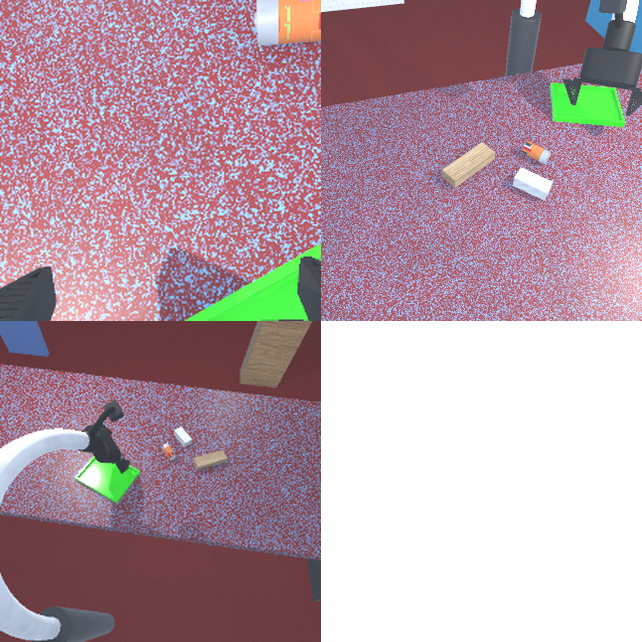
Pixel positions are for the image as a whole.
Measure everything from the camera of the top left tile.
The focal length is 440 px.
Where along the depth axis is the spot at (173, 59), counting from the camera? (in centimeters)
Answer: 27.2cm.
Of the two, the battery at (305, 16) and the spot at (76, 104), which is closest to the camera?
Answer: The battery at (305, 16).
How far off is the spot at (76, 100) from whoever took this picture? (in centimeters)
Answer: 28.0cm.
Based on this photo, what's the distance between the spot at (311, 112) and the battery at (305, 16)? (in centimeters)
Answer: 5.0cm.
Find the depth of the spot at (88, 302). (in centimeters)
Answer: 24.1cm.
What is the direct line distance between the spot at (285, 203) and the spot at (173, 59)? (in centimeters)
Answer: 11.0cm.
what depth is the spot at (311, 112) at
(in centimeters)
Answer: 24.2cm.
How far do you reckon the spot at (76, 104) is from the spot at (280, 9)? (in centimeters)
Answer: 13.2cm.
